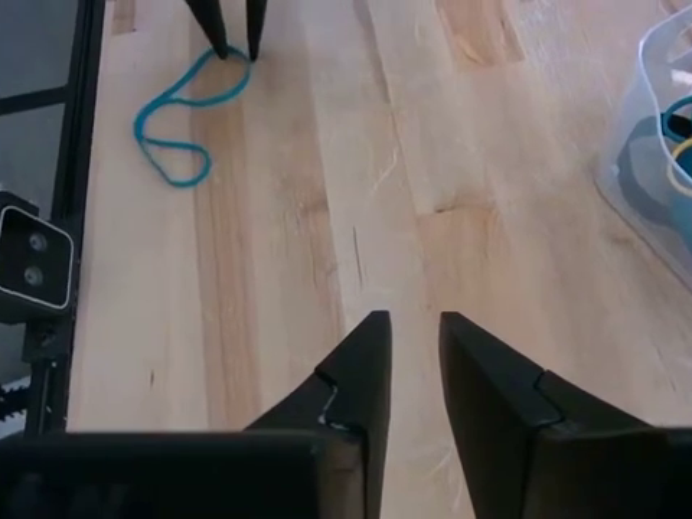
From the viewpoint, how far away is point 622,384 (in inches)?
7.99

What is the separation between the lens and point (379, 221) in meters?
0.251

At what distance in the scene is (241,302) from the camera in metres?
0.245

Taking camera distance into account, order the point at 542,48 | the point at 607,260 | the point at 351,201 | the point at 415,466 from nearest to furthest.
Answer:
the point at 415,466
the point at 607,260
the point at 351,201
the point at 542,48

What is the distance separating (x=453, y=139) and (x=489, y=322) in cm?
10.8

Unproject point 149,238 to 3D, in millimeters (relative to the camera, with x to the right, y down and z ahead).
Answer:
(-108, -12, 267)

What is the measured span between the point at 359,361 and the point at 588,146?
0.761ft

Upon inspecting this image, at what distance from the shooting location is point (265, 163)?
27.6 centimetres

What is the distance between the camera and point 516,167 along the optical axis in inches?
9.93

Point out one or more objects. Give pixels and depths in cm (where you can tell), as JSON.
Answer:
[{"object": "black frame rail", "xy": [80, 130], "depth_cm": 30.5}, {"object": "clear bin", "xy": [642, 159]}]

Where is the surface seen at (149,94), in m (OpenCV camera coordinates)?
(-0.126, -0.106, 0.309)

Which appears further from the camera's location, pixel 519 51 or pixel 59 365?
pixel 519 51

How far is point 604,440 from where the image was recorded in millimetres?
46

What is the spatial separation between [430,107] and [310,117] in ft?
0.236

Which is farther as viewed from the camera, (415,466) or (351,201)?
(351,201)

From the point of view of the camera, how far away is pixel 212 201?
10.68 inches

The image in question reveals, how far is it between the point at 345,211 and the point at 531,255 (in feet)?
0.329

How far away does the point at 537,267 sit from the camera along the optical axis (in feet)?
0.753
